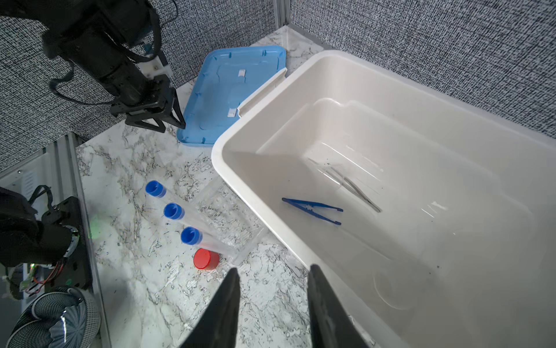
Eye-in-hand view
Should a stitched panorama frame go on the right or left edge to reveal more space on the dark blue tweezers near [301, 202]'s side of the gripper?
Right
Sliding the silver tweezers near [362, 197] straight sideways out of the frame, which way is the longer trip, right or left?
Left
